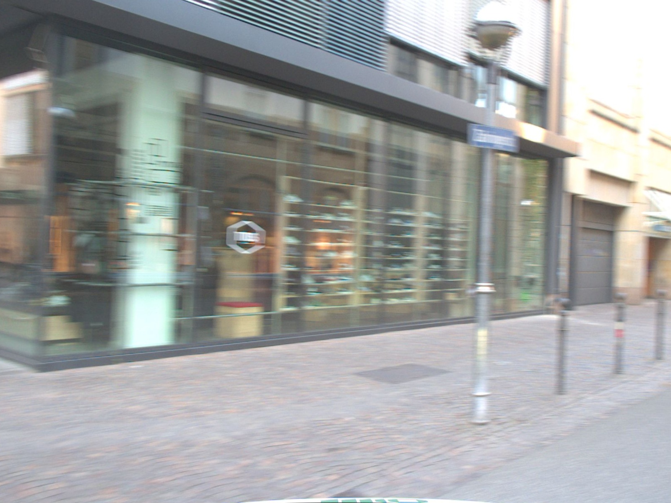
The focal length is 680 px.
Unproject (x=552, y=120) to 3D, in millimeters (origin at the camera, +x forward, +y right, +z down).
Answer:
(16676, 5373, -3087)

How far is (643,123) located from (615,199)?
2935 millimetres

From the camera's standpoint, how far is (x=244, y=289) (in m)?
11.3

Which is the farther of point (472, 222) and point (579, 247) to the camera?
point (579, 247)

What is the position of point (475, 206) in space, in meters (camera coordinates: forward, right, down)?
(14.77, 3.07, -0.95)

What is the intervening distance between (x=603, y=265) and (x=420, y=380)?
1623 cm

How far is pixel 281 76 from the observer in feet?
33.1

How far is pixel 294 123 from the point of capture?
10.3 m

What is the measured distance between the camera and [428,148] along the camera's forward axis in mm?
13682

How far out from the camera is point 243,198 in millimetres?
18787

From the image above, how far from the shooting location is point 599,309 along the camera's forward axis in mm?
18540

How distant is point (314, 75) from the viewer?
10.1 meters

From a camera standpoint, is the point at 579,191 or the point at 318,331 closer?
the point at 318,331

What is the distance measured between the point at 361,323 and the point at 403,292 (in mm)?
3872

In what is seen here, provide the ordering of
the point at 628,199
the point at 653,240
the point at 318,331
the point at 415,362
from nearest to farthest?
the point at 415,362 < the point at 318,331 < the point at 628,199 < the point at 653,240

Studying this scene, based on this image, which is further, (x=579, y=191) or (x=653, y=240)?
(x=653, y=240)

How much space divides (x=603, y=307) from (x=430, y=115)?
371 inches

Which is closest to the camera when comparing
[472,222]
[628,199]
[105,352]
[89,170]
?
[105,352]

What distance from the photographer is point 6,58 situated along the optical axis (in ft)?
31.9

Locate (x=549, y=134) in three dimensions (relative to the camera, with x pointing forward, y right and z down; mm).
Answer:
(15268, 4828, -2529)

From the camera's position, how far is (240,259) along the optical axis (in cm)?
1131

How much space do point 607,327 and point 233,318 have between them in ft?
26.6

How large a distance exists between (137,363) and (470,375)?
4021 mm
